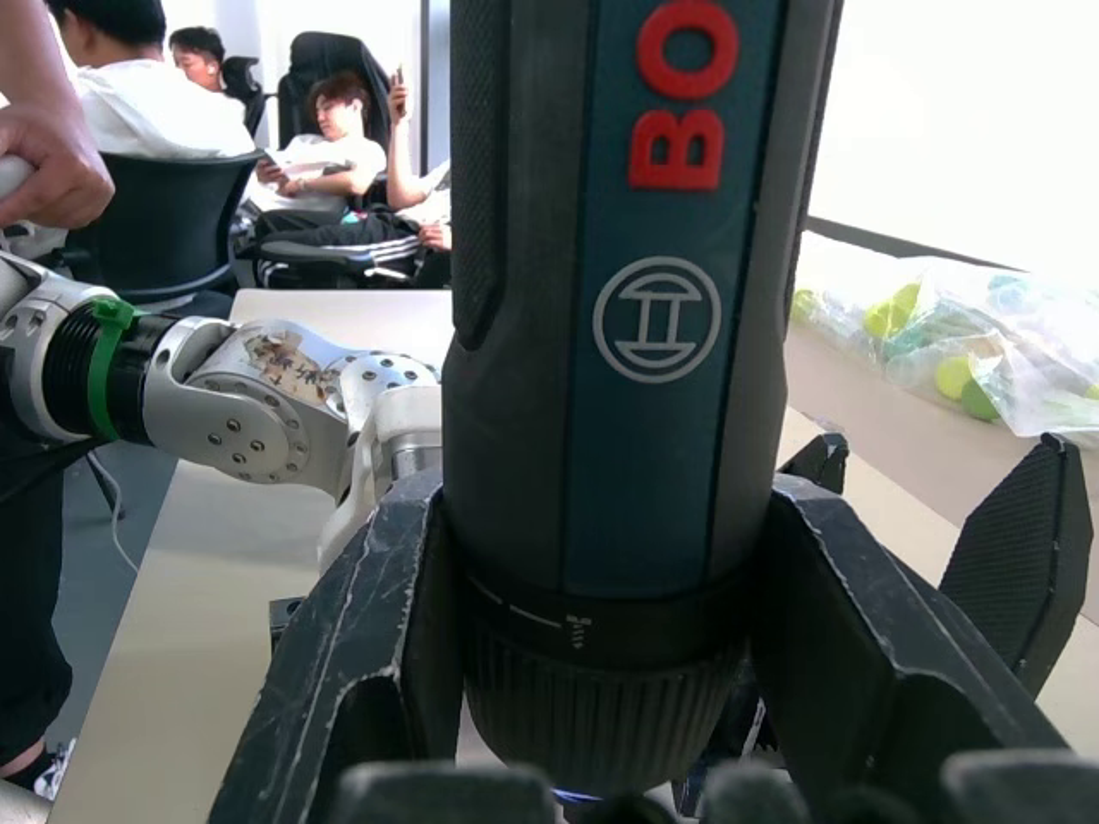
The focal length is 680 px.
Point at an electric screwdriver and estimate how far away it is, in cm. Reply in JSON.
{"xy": [636, 138], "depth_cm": 5.6}
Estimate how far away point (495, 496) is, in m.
0.069
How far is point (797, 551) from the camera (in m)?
0.071
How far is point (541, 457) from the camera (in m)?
0.065
